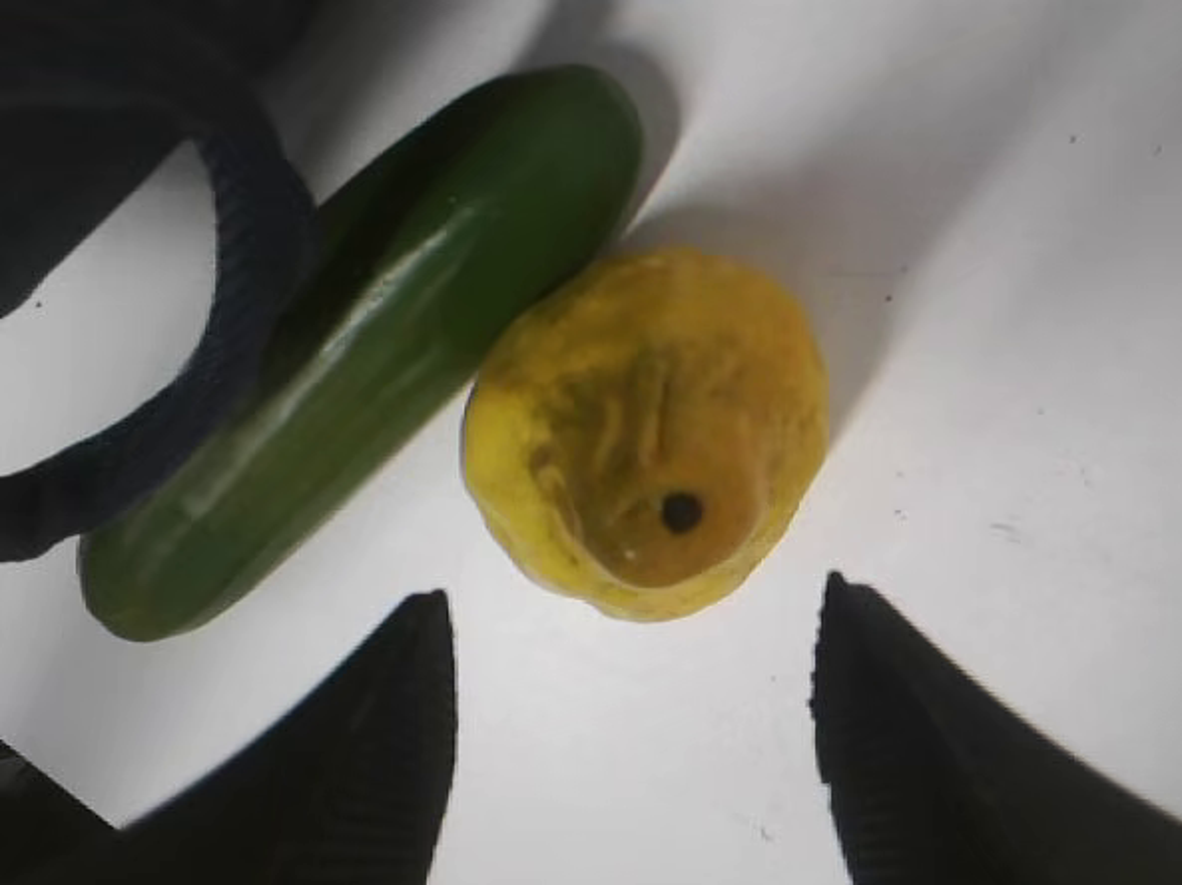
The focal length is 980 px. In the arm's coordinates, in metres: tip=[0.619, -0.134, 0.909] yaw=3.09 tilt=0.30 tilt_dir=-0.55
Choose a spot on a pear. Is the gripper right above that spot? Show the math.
Pear: at (650, 427)
Going straight down, the gripper lands at: (686, 541)
Offset right in the image ≈ -0.008 m
Offset up in the image ≈ 0.017 m
Image right, in the arm's axes = (cos(yaw), sin(yaw)) = (cos(3.09), sin(3.09)) = (-0.999, 0.052)
Image up, in the arm's axes = (-sin(yaw), cos(yaw)) = (-0.052, -0.999)
Move = offset right · image right + offset up · image up = -0.008 · (-0.999, 0.052) + 0.017 · (-0.052, -0.999) = (0.007, -0.017) m
Target = tip + move = (0.619, -0.134) + (0.007, -0.017) = (0.626, -0.151) m
Distance to move = √(0.007² + (-0.017)²) = 0.018 m
Lined up (within 0.02 m)? 0.018 < 0.02, so yes
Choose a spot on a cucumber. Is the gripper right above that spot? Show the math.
Cucumber: at (367, 339)
Going straight down, the gripper lands at: (686, 541)
Offset right in the image ≈ -0.070 m
Offset up in the image ≈ 0.023 m
Image right, in the arm's axes = (cos(yaw), sin(yaw)) = (cos(3.09), sin(3.09)) = (-0.999, 0.052)
Image up, in the arm's axes = (-sin(yaw), cos(yaw)) = (-0.052, -0.999)
Move = offset right · image right + offset up · image up = -0.070 · (-0.999, 0.052) + 0.023 · (-0.052, -0.999) = (0.069, -0.027) m
Target = tip + move = (0.619, -0.134) + (0.069, -0.027) = (0.688, -0.161) m
Distance to move = √(0.069² + (-0.027)²) = 0.074 m
Lined up (within 0.02 m)? 0.074 ≥ 0.02, so no
